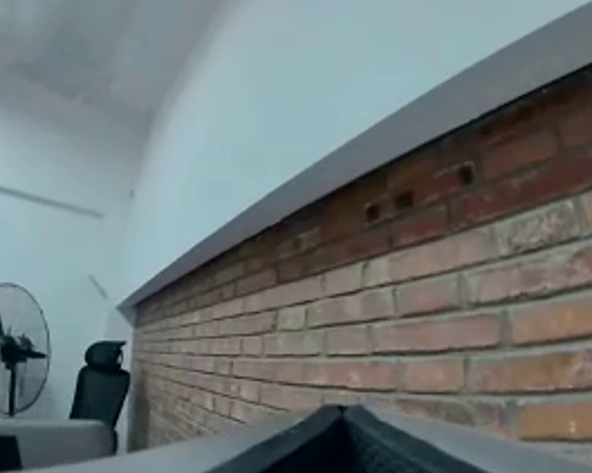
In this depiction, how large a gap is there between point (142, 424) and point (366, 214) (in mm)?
1841

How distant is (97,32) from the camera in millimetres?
2142

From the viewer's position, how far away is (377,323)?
0.55 m

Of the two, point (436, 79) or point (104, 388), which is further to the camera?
point (104, 388)

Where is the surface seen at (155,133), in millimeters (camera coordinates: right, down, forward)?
(-1088, -790, 2507)

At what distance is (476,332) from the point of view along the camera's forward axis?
1.314 ft

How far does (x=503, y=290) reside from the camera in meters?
0.38

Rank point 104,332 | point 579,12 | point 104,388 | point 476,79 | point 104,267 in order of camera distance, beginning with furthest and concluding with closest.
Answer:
point 104,267
point 104,332
point 104,388
point 476,79
point 579,12

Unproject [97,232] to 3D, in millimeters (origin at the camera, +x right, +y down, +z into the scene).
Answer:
(-1575, -41, 2539)

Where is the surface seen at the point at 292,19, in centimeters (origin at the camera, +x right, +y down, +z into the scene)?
(-2.1, -58.6, 83.0)

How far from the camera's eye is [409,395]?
463 millimetres

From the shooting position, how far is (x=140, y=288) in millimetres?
1632

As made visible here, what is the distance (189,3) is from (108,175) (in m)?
1.54

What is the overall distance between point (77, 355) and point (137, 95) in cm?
211.1

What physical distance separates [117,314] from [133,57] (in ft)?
6.25

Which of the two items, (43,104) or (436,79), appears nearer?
(436,79)

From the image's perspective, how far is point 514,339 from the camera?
0.36m

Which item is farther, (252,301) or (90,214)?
(90,214)

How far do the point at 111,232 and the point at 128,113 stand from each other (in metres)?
1.13

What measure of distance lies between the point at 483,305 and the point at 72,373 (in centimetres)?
265.2

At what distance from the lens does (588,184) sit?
316 mm

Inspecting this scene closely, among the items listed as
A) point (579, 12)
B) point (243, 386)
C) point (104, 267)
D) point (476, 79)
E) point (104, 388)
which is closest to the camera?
point (579, 12)

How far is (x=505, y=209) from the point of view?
0.41 meters
